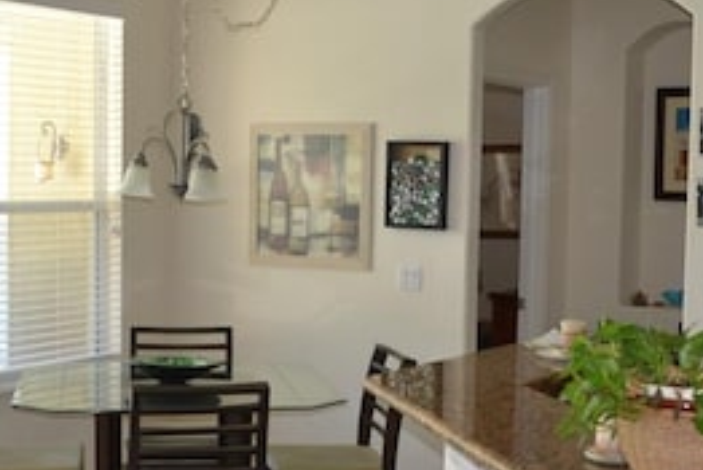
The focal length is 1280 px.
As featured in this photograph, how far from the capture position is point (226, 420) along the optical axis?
15.6 feet

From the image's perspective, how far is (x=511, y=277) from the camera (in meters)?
7.76

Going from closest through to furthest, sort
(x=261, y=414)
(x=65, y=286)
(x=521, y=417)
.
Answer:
(x=521, y=417) < (x=261, y=414) < (x=65, y=286)

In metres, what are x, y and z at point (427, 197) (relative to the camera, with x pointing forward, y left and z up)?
(5.89, -0.35, 0.17)

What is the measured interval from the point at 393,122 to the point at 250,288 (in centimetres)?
115

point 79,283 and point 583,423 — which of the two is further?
point 79,283

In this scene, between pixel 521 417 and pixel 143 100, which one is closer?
pixel 521 417

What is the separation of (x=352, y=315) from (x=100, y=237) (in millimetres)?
1326

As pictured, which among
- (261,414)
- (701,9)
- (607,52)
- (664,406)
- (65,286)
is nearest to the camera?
(664,406)

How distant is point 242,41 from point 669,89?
99.6 inches

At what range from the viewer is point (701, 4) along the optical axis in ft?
17.1

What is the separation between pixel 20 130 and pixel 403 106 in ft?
5.82

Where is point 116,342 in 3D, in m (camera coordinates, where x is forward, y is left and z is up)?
(6.44, 1.18, -0.54)

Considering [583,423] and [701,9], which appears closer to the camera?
[583,423]

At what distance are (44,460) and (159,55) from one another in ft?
7.91

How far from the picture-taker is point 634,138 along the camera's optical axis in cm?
740

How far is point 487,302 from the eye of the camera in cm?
775

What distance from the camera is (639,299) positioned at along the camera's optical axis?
736 centimetres

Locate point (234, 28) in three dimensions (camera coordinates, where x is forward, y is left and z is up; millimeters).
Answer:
(6470, 589, 1041)

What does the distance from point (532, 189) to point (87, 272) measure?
108 inches

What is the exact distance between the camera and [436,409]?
10.3 feet

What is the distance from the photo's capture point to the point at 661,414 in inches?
90.3

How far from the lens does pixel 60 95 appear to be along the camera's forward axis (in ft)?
19.9
